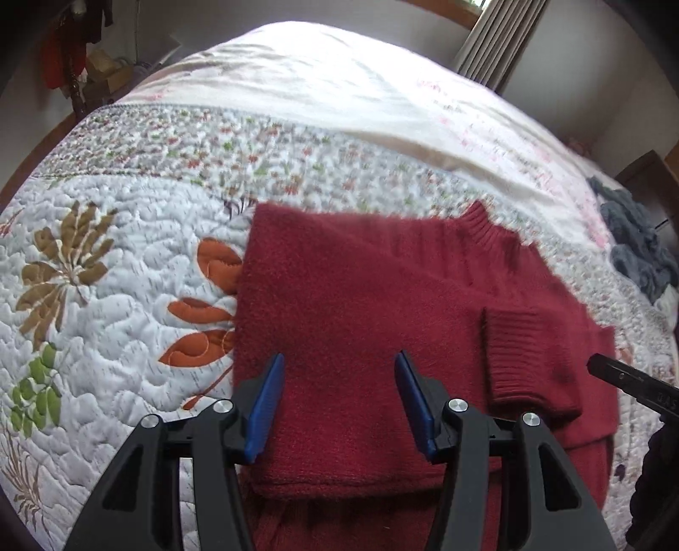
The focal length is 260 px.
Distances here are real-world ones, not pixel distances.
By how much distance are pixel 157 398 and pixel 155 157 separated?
21.5 centimetres

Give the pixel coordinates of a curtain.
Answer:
(496, 33)

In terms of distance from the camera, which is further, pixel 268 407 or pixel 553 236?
pixel 553 236

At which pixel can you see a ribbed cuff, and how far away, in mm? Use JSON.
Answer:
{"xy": [522, 352], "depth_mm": 163}

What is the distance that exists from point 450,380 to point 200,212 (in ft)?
0.686

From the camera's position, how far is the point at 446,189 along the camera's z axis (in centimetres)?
28.5

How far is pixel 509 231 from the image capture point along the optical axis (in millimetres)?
261

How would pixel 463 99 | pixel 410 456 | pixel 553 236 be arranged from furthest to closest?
1. pixel 463 99
2. pixel 553 236
3. pixel 410 456

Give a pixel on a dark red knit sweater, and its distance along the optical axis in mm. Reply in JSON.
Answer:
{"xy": [361, 305], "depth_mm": 162}

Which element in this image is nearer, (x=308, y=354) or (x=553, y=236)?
(x=308, y=354)

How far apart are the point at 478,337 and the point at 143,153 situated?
349mm

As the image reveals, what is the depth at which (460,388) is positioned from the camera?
0.147 metres

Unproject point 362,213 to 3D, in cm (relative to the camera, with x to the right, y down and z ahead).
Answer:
(1.9, -6.3, 21.2)

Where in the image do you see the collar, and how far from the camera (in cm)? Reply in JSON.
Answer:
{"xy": [484, 224], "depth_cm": 24.8}

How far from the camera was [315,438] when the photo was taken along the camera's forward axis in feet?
0.367

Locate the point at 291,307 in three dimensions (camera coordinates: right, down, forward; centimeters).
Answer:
(-2.7, 1.1, 14.7)

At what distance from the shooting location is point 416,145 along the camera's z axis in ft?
1.006

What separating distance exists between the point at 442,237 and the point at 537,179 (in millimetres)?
453

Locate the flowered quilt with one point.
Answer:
(106, 263)

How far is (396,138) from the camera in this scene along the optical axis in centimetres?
30.3

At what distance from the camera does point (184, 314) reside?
13.3 centimetres

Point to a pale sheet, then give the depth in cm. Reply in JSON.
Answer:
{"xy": [318, 85], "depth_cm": 36.0}

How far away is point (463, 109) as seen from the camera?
1.645 ft
